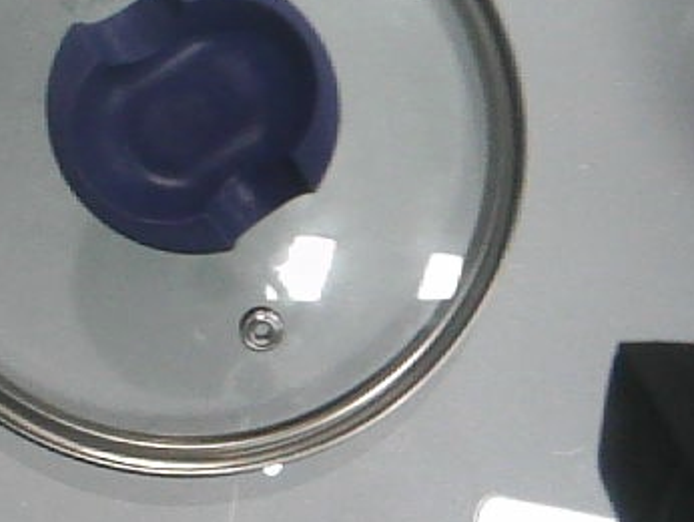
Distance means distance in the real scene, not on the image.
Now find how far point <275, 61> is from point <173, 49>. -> 2.2 centimetres
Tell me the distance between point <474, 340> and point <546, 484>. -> 4.2 centimetres
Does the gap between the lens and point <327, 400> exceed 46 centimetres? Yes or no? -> no
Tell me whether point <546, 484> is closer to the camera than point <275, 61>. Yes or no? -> no
